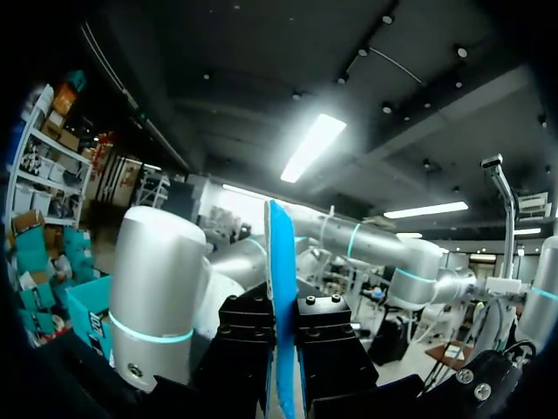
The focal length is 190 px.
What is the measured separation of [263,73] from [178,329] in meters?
2.455

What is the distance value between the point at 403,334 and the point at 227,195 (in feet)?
15.327

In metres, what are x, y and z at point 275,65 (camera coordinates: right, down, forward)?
(-0.098, -1.715, 1.602)

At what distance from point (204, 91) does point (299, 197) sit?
3.257 meters

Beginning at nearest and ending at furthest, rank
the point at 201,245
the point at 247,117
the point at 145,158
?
the point at 201,245 < the point at 247,117 < the point at 145,158

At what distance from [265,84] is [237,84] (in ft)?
1.355

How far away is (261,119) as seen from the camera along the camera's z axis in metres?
2.652

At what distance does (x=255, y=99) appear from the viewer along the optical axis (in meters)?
2.244

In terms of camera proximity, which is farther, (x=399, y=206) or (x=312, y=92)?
(x=399, y=206)

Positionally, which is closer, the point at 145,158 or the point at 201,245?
the point at 201,245

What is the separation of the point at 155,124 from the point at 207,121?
42.75 inches

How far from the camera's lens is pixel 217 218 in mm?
4547

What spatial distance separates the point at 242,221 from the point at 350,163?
9.895 ft

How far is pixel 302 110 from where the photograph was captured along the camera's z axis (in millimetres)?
2280

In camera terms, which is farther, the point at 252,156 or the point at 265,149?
the point at 252,156

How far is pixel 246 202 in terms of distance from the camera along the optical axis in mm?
4736

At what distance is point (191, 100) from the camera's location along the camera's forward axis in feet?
7.885

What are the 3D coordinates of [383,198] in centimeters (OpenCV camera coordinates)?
(227.7, -37.2, 382.6)

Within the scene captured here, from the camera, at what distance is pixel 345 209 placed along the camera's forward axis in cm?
463.2

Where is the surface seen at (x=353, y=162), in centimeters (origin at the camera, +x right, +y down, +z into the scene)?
(111.8, -84.0, 276.5)

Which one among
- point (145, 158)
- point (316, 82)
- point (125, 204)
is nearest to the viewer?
point (316, 82)

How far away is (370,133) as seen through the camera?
2257 mm

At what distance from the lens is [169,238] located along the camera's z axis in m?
0.143
